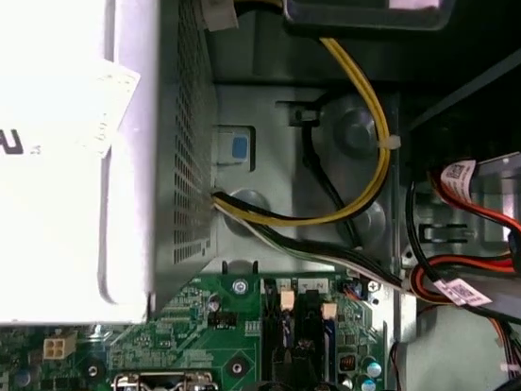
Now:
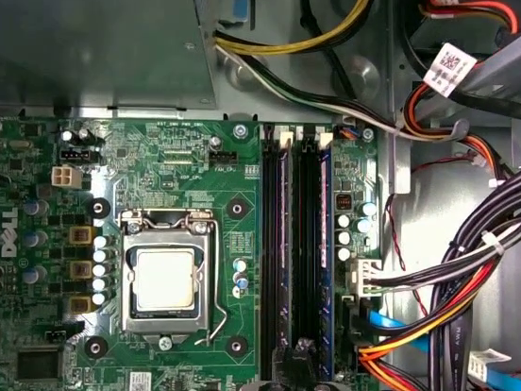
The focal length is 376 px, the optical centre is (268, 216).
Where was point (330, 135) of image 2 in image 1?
[334, 308]
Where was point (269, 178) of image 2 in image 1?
[270, 335]
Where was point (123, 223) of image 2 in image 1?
[119, 388]
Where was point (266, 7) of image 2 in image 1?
[267, 144]
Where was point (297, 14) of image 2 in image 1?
[300, 152]
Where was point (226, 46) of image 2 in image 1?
[226, 207]
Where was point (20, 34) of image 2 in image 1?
hidden
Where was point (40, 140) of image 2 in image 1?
hidden
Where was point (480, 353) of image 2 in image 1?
out of view
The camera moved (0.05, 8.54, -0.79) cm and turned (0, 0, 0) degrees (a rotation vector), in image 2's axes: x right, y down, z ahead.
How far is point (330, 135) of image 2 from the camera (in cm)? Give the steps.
Match in image 1: (334, 308)
Lens distortion: small
Corrected for the turn = (334, 308) rotated by (0, 0, 0) degrees = (334, 308)
Shift in y = 308 - 135 = 173 px
Pixels from centre = 308 - 216 = 92 px
Depth = (focal length * move down - pixels from centre * move ahead) / shift = (376 * 8.54 - 92 * (-0.79)) / 173 = (3211.04 - (-72.68)) / 173 = 3283.72 / 173 = 19.0 cm
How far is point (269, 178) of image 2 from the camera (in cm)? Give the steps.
Match in image 1: (270, 335)
Lens distortion: small
Corrected for the turn = (270, 335) rotated by (0, 0, 0) degrees = (270, 335)
Shift in y = 335 - 178 = 157 px
Pixels from centre = 335 - 216 = 119 px
Depth = (focal length * move down - pixels from centre * move ahead) / shift = (376 * 8.54 - 119 * (-0.79)) / 157 = (3211.04 - (-94.01)) / 157 = 3305.05 / 157 = 21.1 cm
